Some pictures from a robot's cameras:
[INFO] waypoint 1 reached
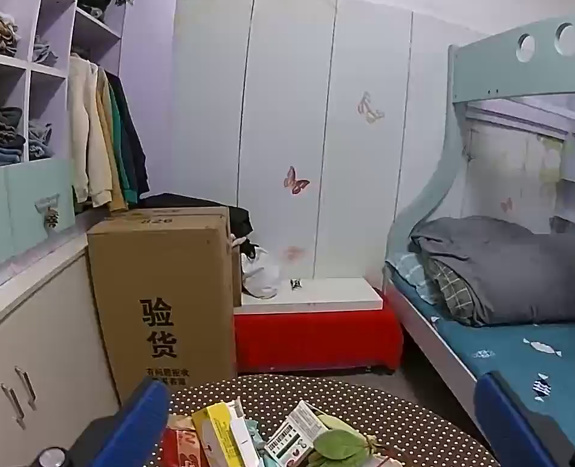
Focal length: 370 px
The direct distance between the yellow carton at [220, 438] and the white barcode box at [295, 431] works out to 0.3 feet.
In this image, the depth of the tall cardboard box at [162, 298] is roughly 3.7 feet.
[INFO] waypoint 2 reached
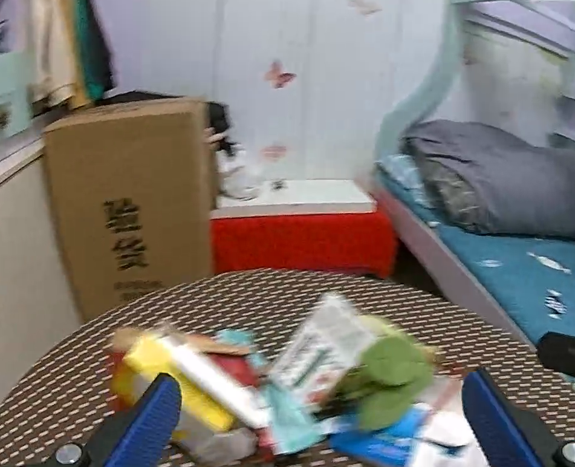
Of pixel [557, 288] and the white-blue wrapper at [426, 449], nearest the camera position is the white-blue wrapper at [426, 449].
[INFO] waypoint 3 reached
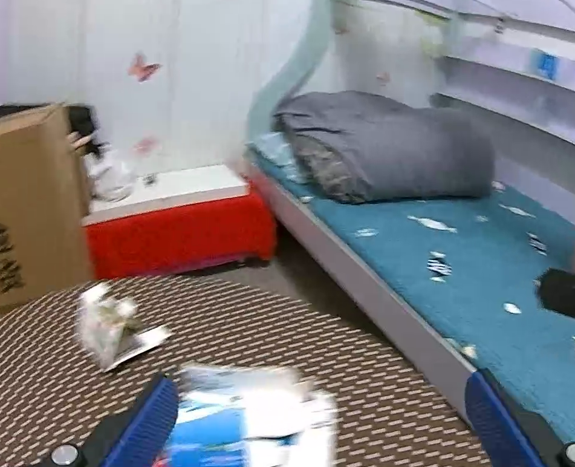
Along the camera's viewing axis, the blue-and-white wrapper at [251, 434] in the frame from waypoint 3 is 0.7 feet out.
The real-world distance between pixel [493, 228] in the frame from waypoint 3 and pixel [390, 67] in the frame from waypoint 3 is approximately 3.6 feet.
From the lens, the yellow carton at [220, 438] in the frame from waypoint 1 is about 1.1 feet away.
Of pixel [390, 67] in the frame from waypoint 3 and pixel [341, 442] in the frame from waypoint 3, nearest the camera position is pixel [341, 442] in the frame from waypoint 3.
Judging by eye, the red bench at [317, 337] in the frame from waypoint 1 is 5.2 feet from the camera.
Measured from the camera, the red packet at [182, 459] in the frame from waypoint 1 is 1.2 feet away.
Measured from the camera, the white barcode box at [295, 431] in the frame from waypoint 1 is 1.2 feet away.
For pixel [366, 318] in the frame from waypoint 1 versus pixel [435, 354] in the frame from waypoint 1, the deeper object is pixel [366, 318] in the frame from waypoint 1.
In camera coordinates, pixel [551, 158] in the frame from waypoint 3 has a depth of 4.9 feet.
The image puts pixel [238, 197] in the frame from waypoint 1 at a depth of 5.9 feet.
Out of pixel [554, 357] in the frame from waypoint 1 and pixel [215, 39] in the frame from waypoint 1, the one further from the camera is pixel [215, 39] in the frame from waypoint 1.
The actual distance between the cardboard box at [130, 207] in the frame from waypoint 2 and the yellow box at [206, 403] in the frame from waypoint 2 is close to 2.9 feet.
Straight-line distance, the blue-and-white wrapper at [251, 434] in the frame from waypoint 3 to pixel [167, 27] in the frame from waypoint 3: 5.3 feet.
